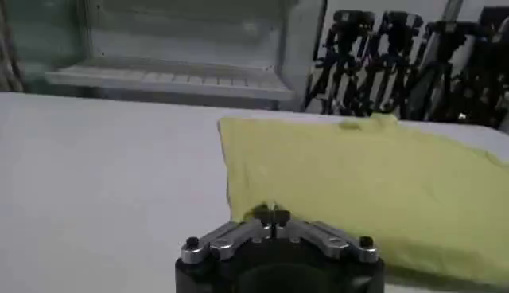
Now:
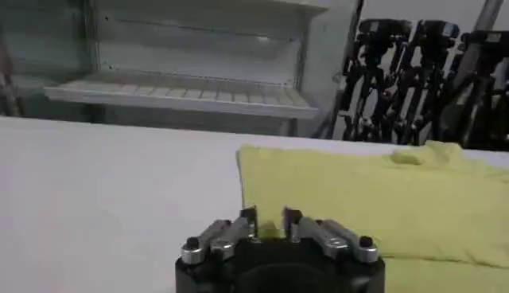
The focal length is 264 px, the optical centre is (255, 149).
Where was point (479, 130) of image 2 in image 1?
[439, 111]
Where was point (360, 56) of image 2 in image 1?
[334, 44]
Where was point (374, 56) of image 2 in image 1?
[345, 44]
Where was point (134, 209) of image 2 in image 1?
[143, 152]
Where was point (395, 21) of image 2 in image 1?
[362, 12]
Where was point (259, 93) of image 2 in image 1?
[242, 77]
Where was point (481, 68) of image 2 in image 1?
[439, 54]
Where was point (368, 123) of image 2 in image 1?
[340, 104]
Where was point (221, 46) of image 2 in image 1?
[207, 34]
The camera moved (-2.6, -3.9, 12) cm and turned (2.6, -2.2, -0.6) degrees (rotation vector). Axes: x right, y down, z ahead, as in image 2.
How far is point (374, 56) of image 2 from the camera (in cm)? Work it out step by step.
In image 1: (345, 44)
Lens distortion: small
With the camera's turn undone = (345, 44) rotated by (-2.6, 2.2, 0.6) degrees = (356, 57)
Disparity in x = 356 - 374 = -18 px
Pixels from centre = 356 - 255 = 101 px
Depth = (focal length * move right - pixels from centre * move ahead) / disparity = (264 * (-2.6) - 101 * 12) / (-18) = (-686.4 - 1212) / (-18) = -1898.4 / (-18) = 105.5 cm
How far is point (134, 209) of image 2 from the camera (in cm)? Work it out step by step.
In image 1: (143, 152)
Lens distortion: small
With the camera's turn undone = (143, 152) rotated by (-2.6, 2.2, 0.6) degrees = (155, 163)
Disparity in y = 163 - 209 = -46 px
Pixels from centre = 163 - 149 = 14 px
Depth = (focal length * move down - pixels from centre * move ahead) / disparity = (264 * (-3.9) - 14 * 12) / (-46) = (-1029.6 - 168) / (-46) = -1197.6 / (-46) = 26.0 cm
